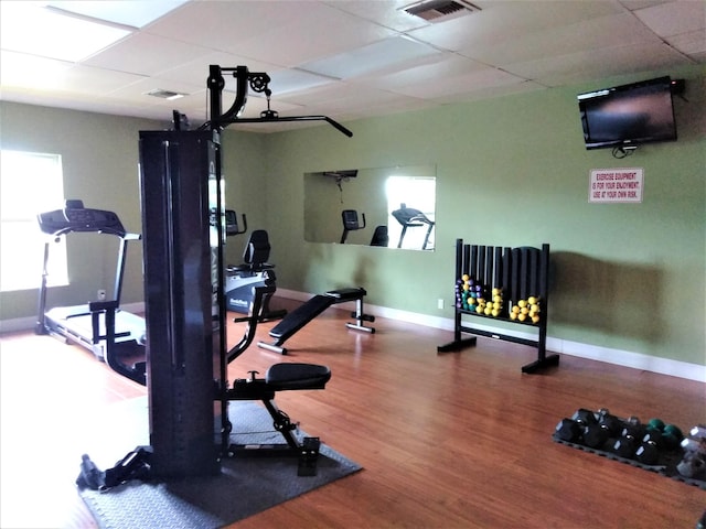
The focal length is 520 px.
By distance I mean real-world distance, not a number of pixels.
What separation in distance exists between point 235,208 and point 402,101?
3124 mm

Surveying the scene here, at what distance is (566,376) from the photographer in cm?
405

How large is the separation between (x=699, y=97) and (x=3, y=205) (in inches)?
259

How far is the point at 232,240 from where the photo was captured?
7.36 meters

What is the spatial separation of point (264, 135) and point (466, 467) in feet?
20.2

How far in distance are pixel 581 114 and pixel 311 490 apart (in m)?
3.60

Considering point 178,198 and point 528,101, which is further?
point 528,101

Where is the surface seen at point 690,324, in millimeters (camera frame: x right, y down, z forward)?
(2596, 463, 3977)

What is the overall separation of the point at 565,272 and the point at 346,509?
3.23m

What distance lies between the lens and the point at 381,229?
6.26 metres

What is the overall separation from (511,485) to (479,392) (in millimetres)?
1227

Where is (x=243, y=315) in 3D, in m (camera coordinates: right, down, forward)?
(-1.33, 0.62, 6.27)

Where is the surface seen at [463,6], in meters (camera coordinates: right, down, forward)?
(0.58, -1.36, 2.72)

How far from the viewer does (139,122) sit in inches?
250

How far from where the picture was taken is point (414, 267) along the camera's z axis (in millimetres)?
5871

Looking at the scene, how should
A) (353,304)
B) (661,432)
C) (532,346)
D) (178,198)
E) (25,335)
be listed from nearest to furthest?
(178,198) < (661,432) < (532,346) < (25,335) < (353,304)

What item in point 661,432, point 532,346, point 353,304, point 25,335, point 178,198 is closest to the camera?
point 178,198

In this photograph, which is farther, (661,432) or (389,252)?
(389,252)

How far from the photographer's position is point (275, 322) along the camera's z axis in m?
5.96

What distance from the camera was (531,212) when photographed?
15.9ft

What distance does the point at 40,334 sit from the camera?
5254 mm

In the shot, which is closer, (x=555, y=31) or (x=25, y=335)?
(x=555, y=31)

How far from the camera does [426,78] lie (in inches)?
170
